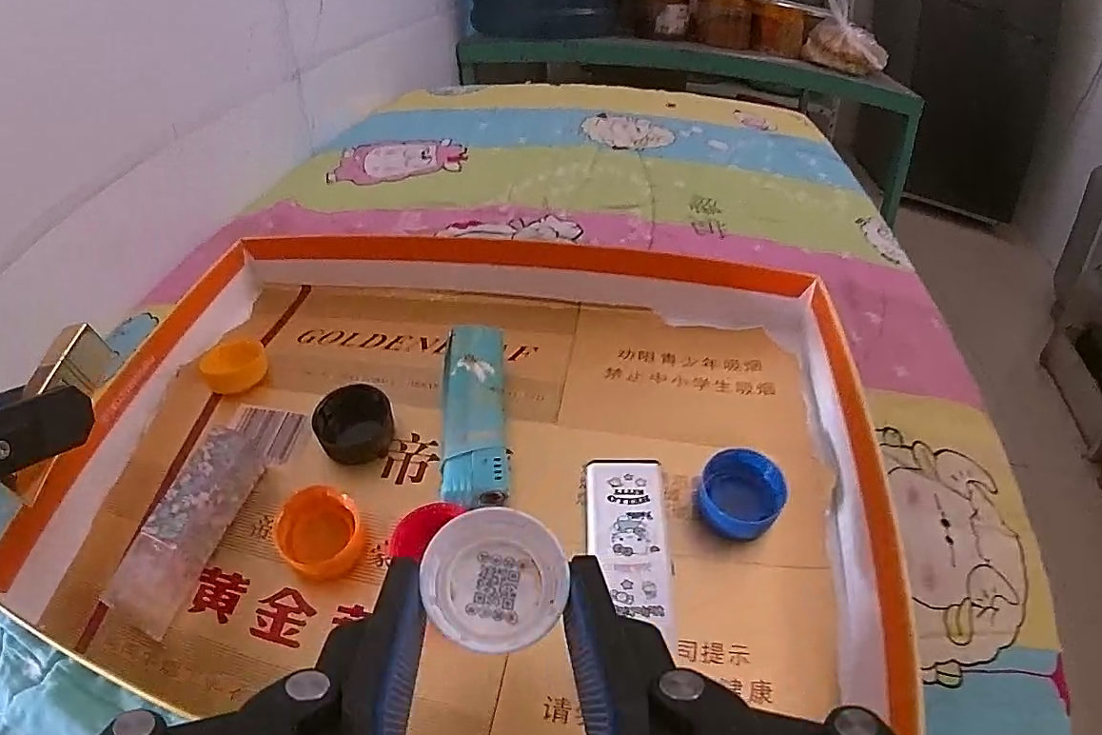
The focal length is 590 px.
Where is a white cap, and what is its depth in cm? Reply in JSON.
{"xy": [490, 571], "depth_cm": 11.9}
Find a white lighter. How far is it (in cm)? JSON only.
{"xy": [627, 515], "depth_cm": 17.9}
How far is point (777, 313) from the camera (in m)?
0.251
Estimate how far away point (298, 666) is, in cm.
16.2
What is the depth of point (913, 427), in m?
0.215
